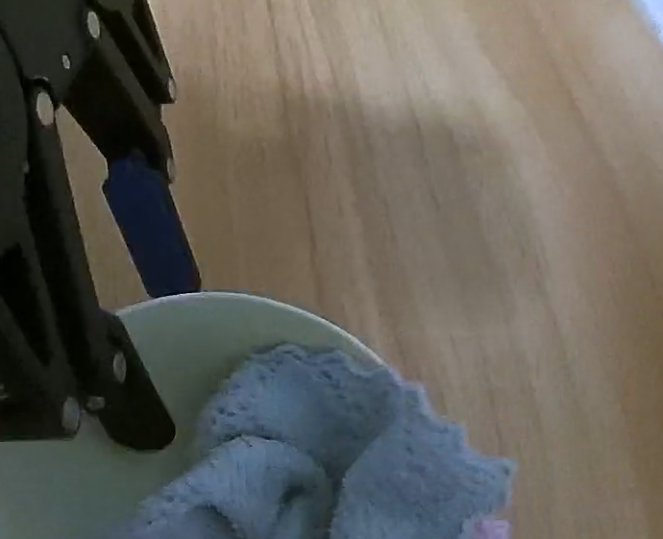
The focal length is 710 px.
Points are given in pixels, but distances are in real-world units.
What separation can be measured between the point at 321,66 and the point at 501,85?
8.6 cm

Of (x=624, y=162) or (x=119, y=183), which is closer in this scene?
(x=119, y=183)

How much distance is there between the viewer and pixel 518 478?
224mm

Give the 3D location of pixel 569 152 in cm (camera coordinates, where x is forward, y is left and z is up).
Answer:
(31.2, -10.8, 5.6)

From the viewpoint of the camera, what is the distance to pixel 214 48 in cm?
30.7

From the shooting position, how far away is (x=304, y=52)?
0.315m

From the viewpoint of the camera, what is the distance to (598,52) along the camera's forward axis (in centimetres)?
36.3

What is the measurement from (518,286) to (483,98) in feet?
0.332

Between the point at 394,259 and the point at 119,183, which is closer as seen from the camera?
the point at 119,183

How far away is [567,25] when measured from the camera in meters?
0.370

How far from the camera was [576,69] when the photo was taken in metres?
0.348

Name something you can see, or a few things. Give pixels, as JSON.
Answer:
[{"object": "pale green bowl", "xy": [31, 503]}, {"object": "crumpled blue cloth", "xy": [328, 493]}]

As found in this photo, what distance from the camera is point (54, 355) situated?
0.117 m

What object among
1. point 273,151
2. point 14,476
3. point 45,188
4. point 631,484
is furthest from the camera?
point 273,151

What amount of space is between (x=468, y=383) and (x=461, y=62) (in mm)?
167

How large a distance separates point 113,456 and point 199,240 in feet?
0.335

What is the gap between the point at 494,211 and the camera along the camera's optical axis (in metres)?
0.283

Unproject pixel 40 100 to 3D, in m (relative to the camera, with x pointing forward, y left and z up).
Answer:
(0.113, 0.048, 0.030)
